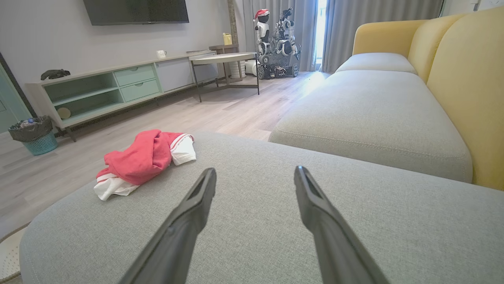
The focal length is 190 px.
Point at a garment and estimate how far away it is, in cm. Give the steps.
Position in the image: (158, 147)
Endpoints: (97, 182), (190, 134)
Size in pixels = sqrt((190 - 97)**2 + (182 - 134)**2) = 105 px
Real size ~ 22.7 cm
Depth = focal length * real size / size in pixels = 190 * 22.7 / 105 = 41.1 cm
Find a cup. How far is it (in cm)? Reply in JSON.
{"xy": [162, 53], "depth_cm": 221.7}
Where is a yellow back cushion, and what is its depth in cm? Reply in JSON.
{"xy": [466, 77], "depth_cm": 62.6}
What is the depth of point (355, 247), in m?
0.06
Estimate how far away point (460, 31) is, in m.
0.79
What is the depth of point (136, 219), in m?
0.31
